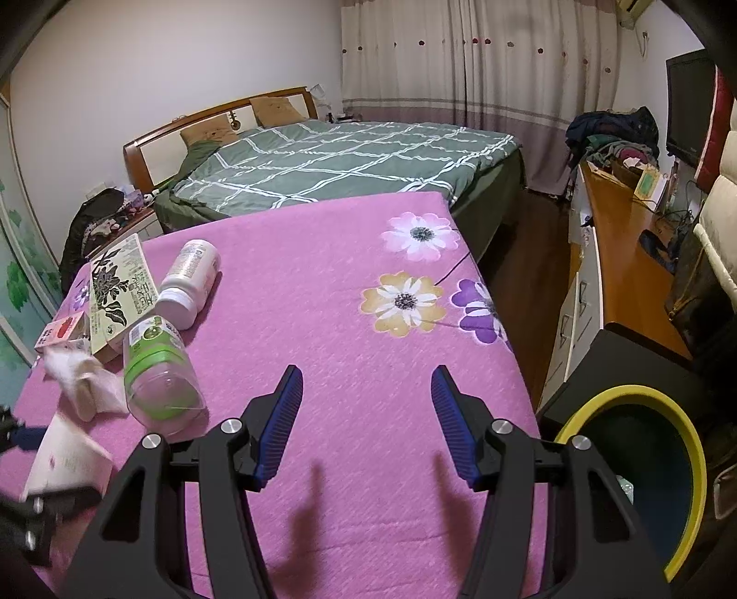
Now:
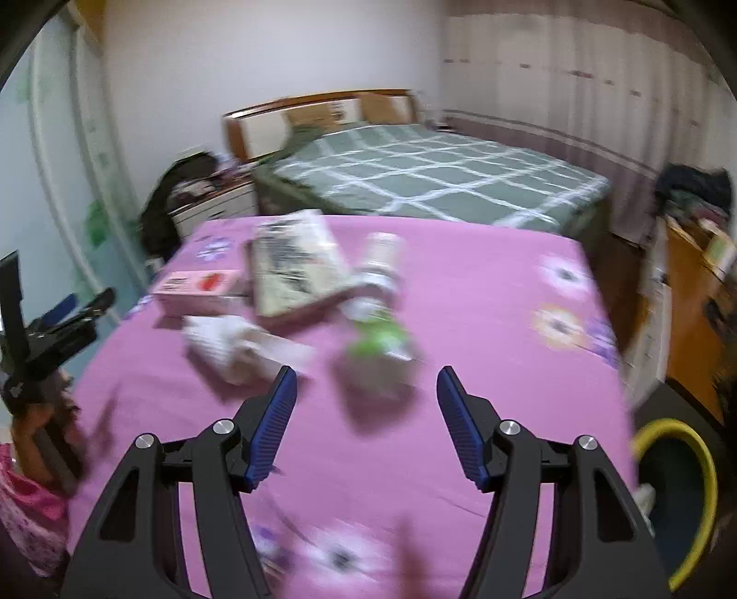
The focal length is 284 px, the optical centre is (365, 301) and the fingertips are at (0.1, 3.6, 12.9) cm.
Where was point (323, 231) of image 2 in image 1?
[139, 254]
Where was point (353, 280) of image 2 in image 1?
[157, 300]
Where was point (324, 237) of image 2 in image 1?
[139, 260]
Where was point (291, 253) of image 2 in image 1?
[113, 285]
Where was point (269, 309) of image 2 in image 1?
[99, 346]
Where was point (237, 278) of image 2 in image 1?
[83, 319]
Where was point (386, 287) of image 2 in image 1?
[176, 300]
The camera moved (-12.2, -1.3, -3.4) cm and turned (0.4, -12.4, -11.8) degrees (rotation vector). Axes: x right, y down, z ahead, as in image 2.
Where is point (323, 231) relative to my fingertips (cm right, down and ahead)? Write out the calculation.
Match in image 1: (139, 254)
Lens distortion: too large to triangulate
Depth ≈ 31.0 cm
Right of the camera ≈ -4.8 cm
Down from the camera ≈ -7.9 cm
From the fingertips = (right, down, depth) − fingertips = (-4.8, -7.9, 31.0) − (0.1, 3.6, 12.9) = (-4.9, -11.5, 18.1) cm
Would closing now pinch that exact spot? no
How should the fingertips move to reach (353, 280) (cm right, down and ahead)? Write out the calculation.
Match in image 1: (157, 300)
Lens distortion: too large to triangulate
Depth ≈ 27.4 cm
Right of the camera = (x − centre x) × depth / focal length = (353 − 365) × 27.4 / 284 = -1.2 cm
Down from the camera = (y − centre y) × depth / focal length = (280 − 301) × 27.4 / 284 = -2.0 cm
From the fingertips = (right, down, depth) − fingertips = (-1.2, -2.0, 27.4) − (0.1, 3.6, 12.9) = (-1.3, -5.6, 14.5) cm
Would closing now pinch that exact spot? no
